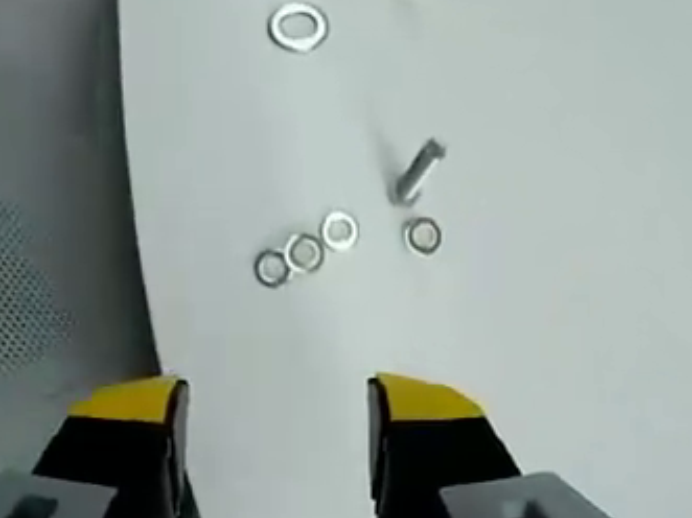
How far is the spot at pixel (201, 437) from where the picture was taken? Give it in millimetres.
roughly 201 millimetres
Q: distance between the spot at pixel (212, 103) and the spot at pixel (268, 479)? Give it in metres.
roughly 0.203 metres
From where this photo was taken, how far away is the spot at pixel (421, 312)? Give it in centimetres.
roughly 21.9 centimetres
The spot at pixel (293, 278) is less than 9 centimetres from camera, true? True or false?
false
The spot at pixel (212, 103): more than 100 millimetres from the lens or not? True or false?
true
